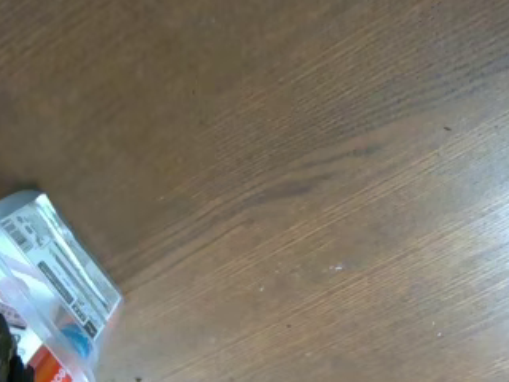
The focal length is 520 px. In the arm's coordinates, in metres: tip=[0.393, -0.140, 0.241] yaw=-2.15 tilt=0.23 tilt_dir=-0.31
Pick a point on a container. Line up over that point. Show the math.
Container: pixel (13, 241)
Going straight down, the gripper lands at: (286, 129)
Offset right in the picture: about -0.156 m
Offset up in the picture: about -0.056 m
Picture right, in the arm's axes = (cos(yaw), sin(yaw)) = (cos(-2.15), sin(-2.15)) = (-0.547, -0.837)
Picture up, in the arm's axes = (-sin(yaw), cos(yaw)) = (0.837, -0.547)
Move = offset right * picture right + offset up * picture up = -0.156 * (-0.547, -0.837) + (-0.056) * (0.837, -0.547) = (0.038, 0.161) m
New position = tip + move = (0.393, -0.140) + (0.038, 0.161) = (0.431, 0.021) m
Distance to move = sqrt(0.038^2 + 0.161^2) = 0.165 m
Lined up to begin with (within 0.02 m)? 0.165 >= 0.02, so no
